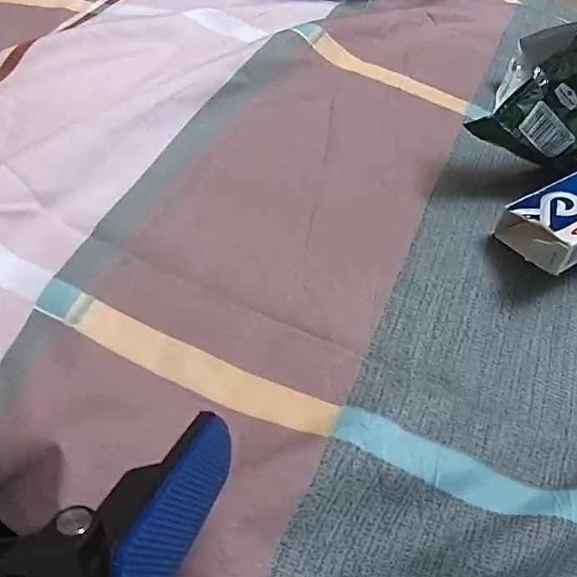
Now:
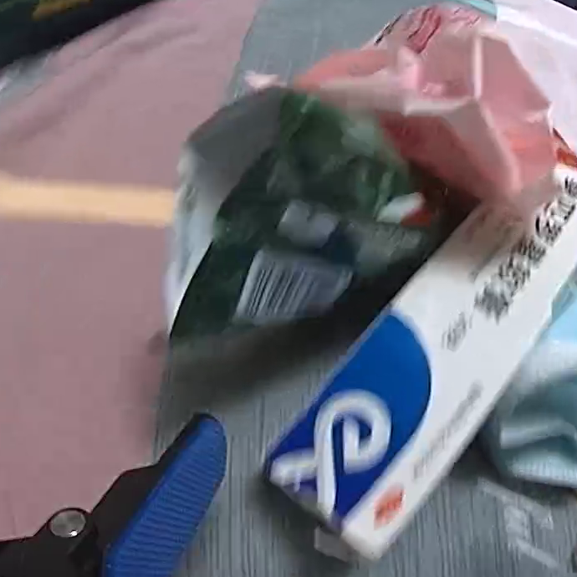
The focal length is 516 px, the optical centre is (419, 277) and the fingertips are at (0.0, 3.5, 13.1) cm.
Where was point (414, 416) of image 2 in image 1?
out of view
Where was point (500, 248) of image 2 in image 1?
out of view
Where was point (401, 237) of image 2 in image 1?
out of view
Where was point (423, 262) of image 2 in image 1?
out of view
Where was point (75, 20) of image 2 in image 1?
out of view
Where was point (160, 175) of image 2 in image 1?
[448, 88]
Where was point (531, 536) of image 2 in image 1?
out of view
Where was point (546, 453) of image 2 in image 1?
out of view
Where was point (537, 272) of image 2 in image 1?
out of view
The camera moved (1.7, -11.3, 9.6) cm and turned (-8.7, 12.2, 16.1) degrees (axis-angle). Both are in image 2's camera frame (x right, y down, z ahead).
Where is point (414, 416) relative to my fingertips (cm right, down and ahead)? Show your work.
In image 1: out of view, so can't triangulate
Depth by eye ≈ 12.2 cm
Right of the camera = (x - centre x) * depth / focal length = (414 - 419) * 12.2 / 516 = -0.1 cm
Down from the camera = (y - centre y) * depth / focal length = (416 - 277) * 12.2 / 516 = 3.3 cm
Offset = (right, down, depth) - fingertips = (-0.1, 3.3, 12.2) - (0.0, 3.5, 13.1) = (-0.1, -0.2, -0.9) cm
Is that point where the fingertips would close? yes
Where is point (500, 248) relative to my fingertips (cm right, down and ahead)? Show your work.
In image 1: out of view, so can't triangulate
Depth by eye ≈ 14.8 cm
Right of the camera = (x - centre x) * depth / focal length = (500 - 419) * 14.8 / 516 = 2.3 cm
Down from the camera = (y - centre y) * depth / focal length = (248 - 277) * 14.8 / 516 = -0.8 cm
Offset = (right, down, depth) - fingertips = (2.3, -0.8, 14.8) - (0.0, 3.5, 13.1) = (2.3, -4.3, 1.7) cm
Is that point where the fingertips would close? no
